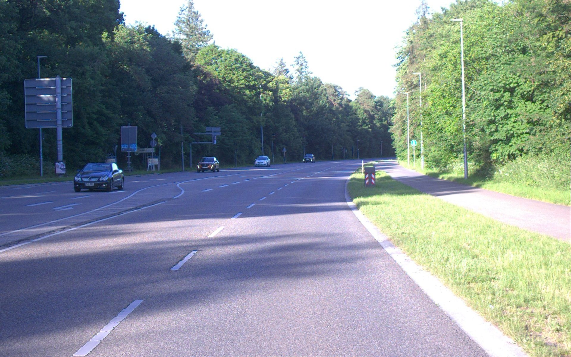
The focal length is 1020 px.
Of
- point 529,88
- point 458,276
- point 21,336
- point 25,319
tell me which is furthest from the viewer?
point 529,88

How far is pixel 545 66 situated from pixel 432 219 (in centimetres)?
1558

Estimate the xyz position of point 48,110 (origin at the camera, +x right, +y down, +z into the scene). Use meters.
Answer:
(-15.17, -4.11, 65.69)

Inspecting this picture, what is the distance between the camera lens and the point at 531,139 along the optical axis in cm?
4513

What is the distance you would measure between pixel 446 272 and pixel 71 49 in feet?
215

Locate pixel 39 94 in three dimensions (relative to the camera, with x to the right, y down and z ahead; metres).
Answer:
(-15.74, -5.16, 65.72)

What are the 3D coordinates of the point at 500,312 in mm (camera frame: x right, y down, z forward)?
(2157, 1358, 10135)

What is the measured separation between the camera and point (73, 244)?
59.7 ft

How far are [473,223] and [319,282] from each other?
10953 millimetres

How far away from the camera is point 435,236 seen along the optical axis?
19693mm

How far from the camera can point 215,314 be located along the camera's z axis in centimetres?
1024

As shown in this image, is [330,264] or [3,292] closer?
[3,292]

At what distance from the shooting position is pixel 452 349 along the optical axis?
337 inches

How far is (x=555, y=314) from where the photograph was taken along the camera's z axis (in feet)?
34.2

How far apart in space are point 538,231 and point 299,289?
10.8m

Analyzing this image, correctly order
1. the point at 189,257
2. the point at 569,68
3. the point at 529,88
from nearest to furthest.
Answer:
the point at 189,257, the point at 569,68, the point at 529,88

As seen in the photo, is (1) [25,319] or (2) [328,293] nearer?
(1) [25,319]

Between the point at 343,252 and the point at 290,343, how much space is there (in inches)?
334

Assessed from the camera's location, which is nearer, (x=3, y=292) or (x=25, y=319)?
(x=25, y=319)

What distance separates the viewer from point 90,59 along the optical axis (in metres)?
75.4

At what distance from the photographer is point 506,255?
15983mm

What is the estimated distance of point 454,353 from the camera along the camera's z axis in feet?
27.2

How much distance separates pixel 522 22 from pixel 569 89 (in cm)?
1359
